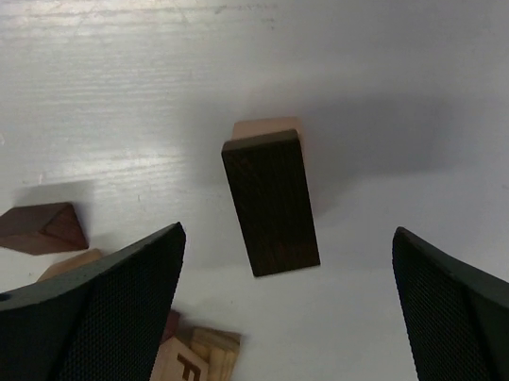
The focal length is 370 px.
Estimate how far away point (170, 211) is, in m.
0.191
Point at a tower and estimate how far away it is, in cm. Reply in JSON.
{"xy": [270, 200], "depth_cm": 14.5}
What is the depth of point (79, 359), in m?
0.080
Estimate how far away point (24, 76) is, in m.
0.158
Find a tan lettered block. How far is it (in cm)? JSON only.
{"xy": [185, 372], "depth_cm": 19.7}
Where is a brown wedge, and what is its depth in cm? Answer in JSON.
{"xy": [42, 228], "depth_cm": 16.3}
